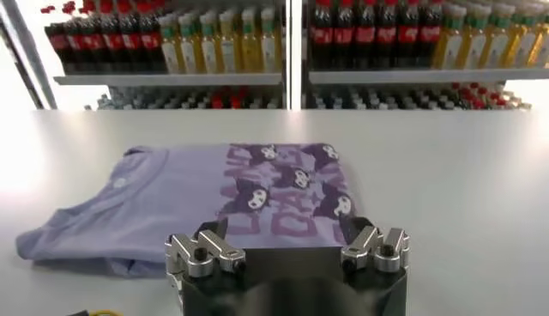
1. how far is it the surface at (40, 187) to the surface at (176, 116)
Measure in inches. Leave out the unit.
9
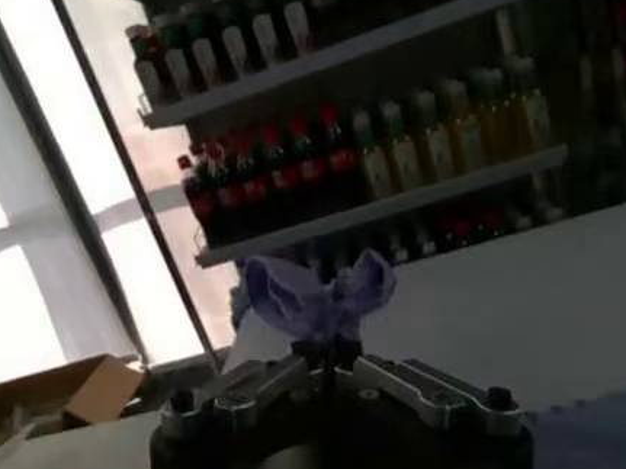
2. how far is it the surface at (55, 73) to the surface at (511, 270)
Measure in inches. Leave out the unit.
70
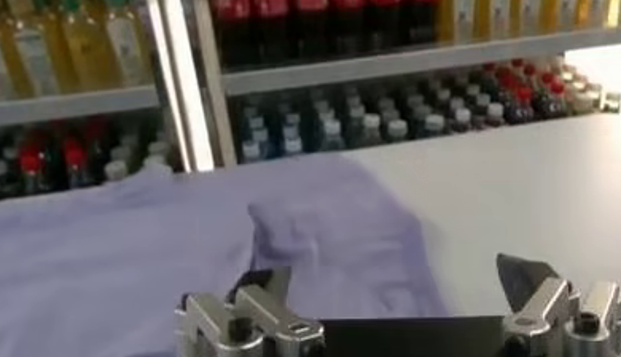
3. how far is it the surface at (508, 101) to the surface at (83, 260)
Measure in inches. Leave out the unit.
37
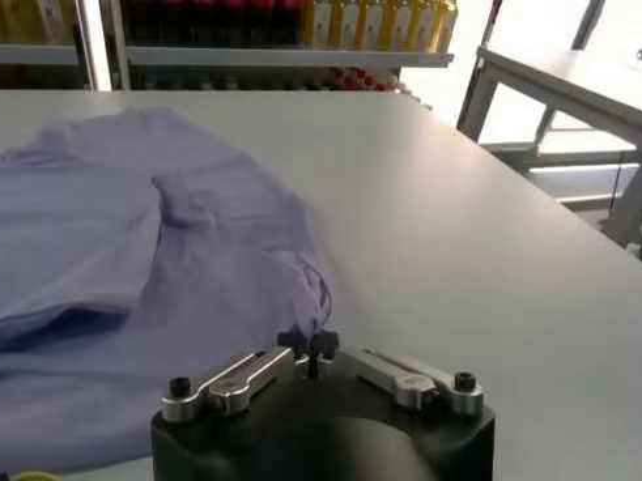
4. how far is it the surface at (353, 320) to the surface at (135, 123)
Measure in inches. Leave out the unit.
14
